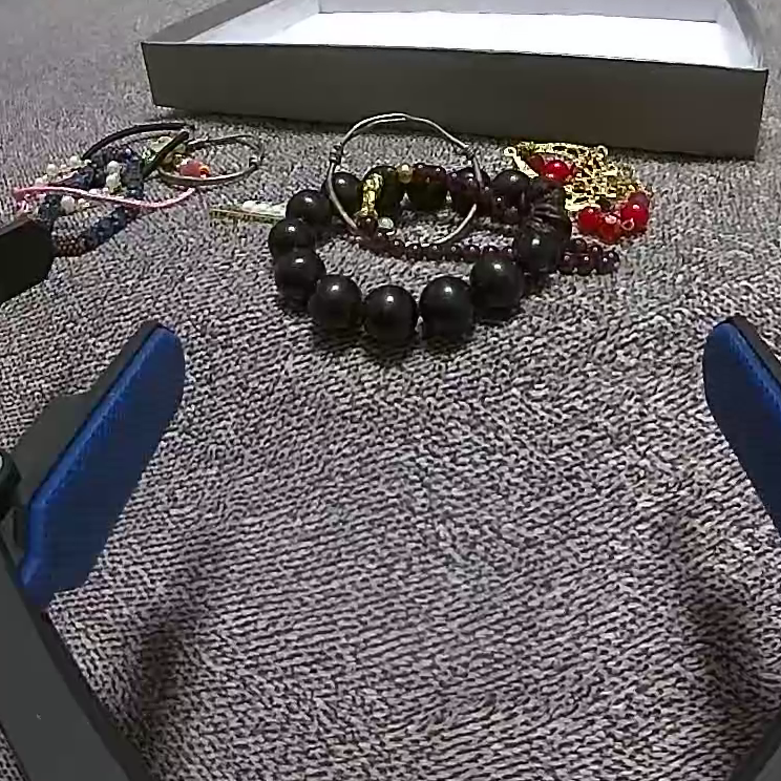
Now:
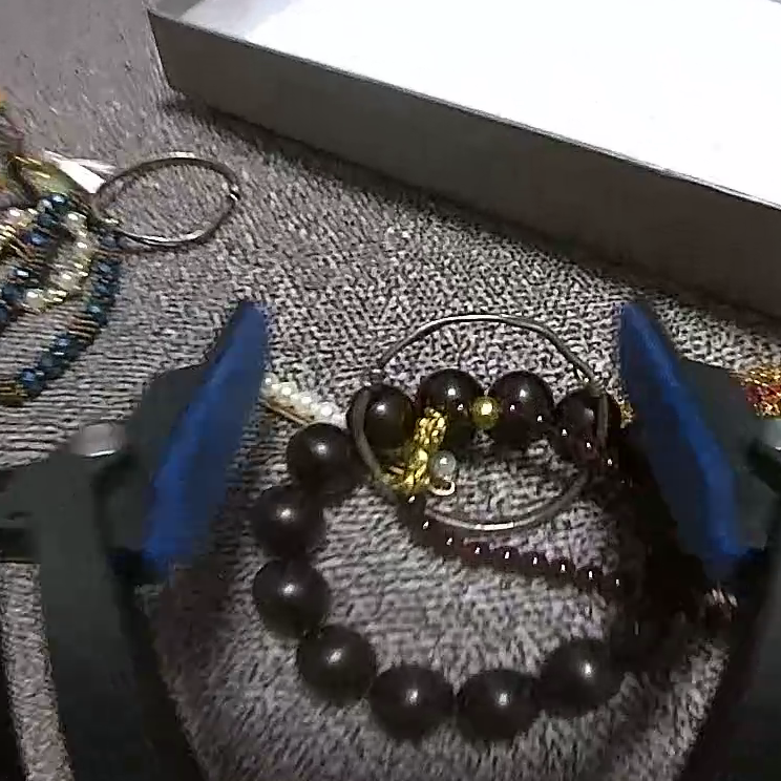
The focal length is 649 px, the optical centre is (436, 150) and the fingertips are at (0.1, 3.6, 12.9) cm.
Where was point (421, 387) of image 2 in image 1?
[365, 175]
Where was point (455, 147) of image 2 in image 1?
[366, 79]
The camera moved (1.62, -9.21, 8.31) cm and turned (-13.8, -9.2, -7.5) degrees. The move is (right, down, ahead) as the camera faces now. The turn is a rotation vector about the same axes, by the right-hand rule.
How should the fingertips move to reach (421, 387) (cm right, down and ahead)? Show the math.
In image 1: (365, 175)
Lens distortion: small
Corrected for the turn = (365, 175) rotated by (13.8, 9.2, 7.5) degrees = (477, 14)
Parallax in y = 14 − 387 = -373 px
Pixels from centre = 14 − 150 = -136 px
Depth = (focal length × move down − pixels from centre × move ahead) / parallax = (649 × (-9.21) − (-136) × 8.31) / (-373) = (-5977.29 − (-1130.16)) / (-373) = -4847.13 / (-373) = 13.0 cm
Right of the camera ≈ -0.3 cm
Down from the camera ≈ 5.0 cm
From the fingertips = (right, down, depth) − fingertips = (-0.3, 5.0, 13.0) − (0.1, 3.6, 12.9) = (-0.4, 1.4, 0.1) cm
Between the fingers? maybe
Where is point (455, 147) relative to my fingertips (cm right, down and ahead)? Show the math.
In image 1: (366, 79)
Lens distortion: small
Corrected for the turn = (366, 79) rotated by (13.8, 9.2, 7.5) degrees = (491, -88)
Parallax in y = -88 − 147 = -235 px
Pixels from centre = -88 − 150 = -238 px
Depth = (focal length × move down − pixels from centre × move ahead) / parallax = (649 × (-9.21) − (-238) × 8.31) / (-235) = (-5977.29 − (-1977.78)) / (-235) = -3999.51 / (-235) = 17.0 cm
Right of the camera = (x − centre x) × depth / focal length = (455 − 436) × 17.0 / 649 = 0.5 cm
Down from the camera = (y − centre y) × depth / focal length = (147 − 150) × 17.0 / 649 = -0.1 cm
From the fingertips = (right, down, depth) − fingertips = (0.5, -0.1, 17.0) − (0.1, 3.6, 12.9) = (0.4, -3.7, 4.1) cm
Between the fingers? no
